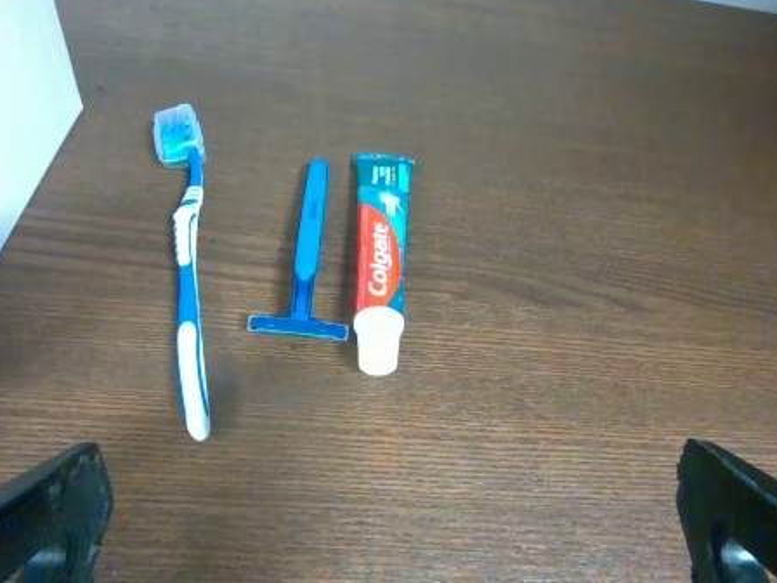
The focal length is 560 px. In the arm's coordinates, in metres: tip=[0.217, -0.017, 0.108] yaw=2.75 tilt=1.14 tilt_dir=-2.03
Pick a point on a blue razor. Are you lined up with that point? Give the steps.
Blue razor: at (299, 323)
Going straight down, the gripper lands: below the image
Gap right in the image ≈ -0.018 m
Gap up in the image ≈ 0.109 m
Image right, in the arm's axes = (cos(yaw), sin(yaw)) = (cos(2.75), sin(2.75)) = (-0.924, 0.382)
Image up, in the arm's axes = (-sin(yaw), cos(yaw)) = (-0.382, -0.924)
Move = gap right × image right + gap up × image up = -0.018 × (-0.924, 0.382) + 0.109 × (-0.382, -0.924) = (-0.025, -0.108) m
Goal = tip + move = (0.217, -0.017) + (-0.025, -0.108) = (0.192, -0.125) m
Length of the move = √((-0.025)² + (-0.108)²) = 0.111 m
Lined up (within 0.02 m)? 0.111 ≥ 0.02, so no
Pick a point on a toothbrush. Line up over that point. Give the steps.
Toothbrush: at (179, 139)
Going straight down, the gripper lands: below the image
Gap right in the image ≈ -0.095 m
Gap up in the image ≈ 0.214 m
Image right, in the arm's axes = (cos(yaw), sin(yaw)) = (cos(2.75), sin(2.75)) = (-0.924, 0.382)
Image up, in the arm's axes = (-sin(yaw), cos(yaw)) = (-0.382, -0.924)
Move = gap right × image right + gap up × image up = -0.095 × (-0.924, 0.382) + 0.214 × (-0.382, -0.924) = (0.006, -0.234) m
Goal = tip + move = (0.217, -0.017) + (0.006, -0.234) = (0.223, -0.251) m
Length of the move = √(0.006² + (-0.234)²) = 0.234 m
Lined up already (within 0.02 m)? 0.234 ≥ 0.02, so no
